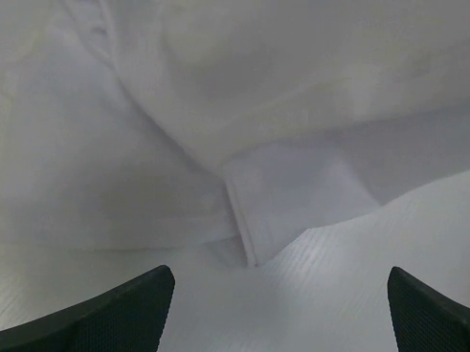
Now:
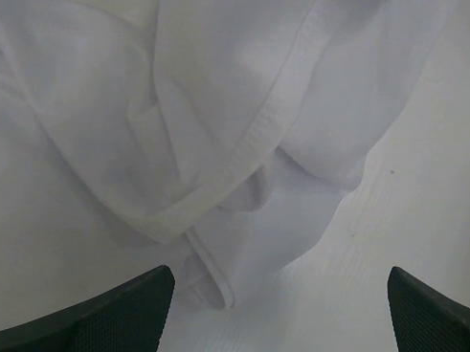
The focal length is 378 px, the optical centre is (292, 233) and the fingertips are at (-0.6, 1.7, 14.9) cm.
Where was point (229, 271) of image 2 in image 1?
[256, 233]
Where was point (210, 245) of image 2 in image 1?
[243, 207]
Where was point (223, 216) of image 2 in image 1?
[257, 175]
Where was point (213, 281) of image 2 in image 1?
[241, 240]
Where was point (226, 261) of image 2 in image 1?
[255, 224]
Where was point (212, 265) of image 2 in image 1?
[242, 224]
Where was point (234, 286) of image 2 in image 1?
[257, 250]
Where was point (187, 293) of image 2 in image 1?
[217, 247]
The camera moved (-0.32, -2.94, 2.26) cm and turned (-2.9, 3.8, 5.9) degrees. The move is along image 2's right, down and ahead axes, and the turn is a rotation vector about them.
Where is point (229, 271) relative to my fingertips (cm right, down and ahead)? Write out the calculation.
Match in image 1: (256, 233)
Lens distortion: small
With the camera's turn undone = (256, 233) rotated by (2.9, -3.8, -5.9) degrees = (230, 219)
Shift in y = 219 - 271 = -52 px
Pixels from centre = 219 - 233 = -14 px
Depth = (focal length * move down - pixels from centre * move ahead) / shift = (378 * (-2.94) - (-14) * 2.26) / (-52) = (-1111.32 - (-31.64)) / (-52) = -1079.68 / (-52) = 20.8 cm
Right of the camera = (x - centre x) * depth / focal length = (229 - 292) * 20.8 / 378 = -3.5 cm
Down from the camera = (y - centre y) * depth / focal length = (271 - 233) * 20.8 / 378 = 2.1 cm
Offset = (right, down, depth) - fingertips = (-3.5, 2.1, 20.8) - (-0.6, 1.7, 14.9) = (-2.9, 0.4, 5.9) cm
Between the fingers? no
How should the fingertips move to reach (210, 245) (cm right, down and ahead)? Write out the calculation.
Match in image 1: (243, 207)
Lens distortion: small
With the camera's turn undone = (243, 207) rotated by (2.9, -3.8, -5.9) degrees = (214, 194)
Shift in y = 194 - 245 = -51 px
Pixels from centre = 194 - 233 = -39 px
Depth = (focal length * move down - pixels from centre * move ahead) / shift = (378 * (-2.94) - (-39) * 2.26) / (-51) = (-1111.32 - (-88.14)) / (-51) = -1023.18 / (-51) = 20.1 cm
Right of the camera = (x - centre x) * depth / focal length = (210 - 292) * 20.1 / 378 = -4.4 cm
Down from the camera = (y - centre y) * depth / focal length = (245 - 233) * 20.1 / 378 = 0.6 cm
Offset = (right, down, depth) - fingertips = (-4.4, 0.6, 20.1) - (-0.6, 1.7, 14.9) = (-3.8, -1.1, 5.2) cm
Between the fingers? no
